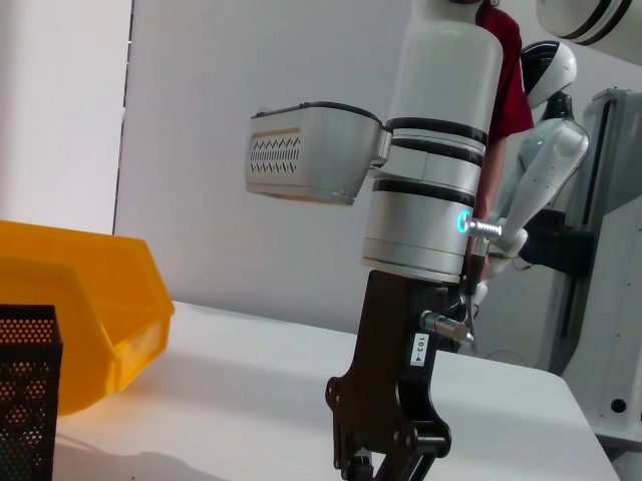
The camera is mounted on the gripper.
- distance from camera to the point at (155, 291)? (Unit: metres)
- 0.540 metres
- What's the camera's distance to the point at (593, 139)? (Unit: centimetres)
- 188.8 centimetres
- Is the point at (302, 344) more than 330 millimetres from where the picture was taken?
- yes
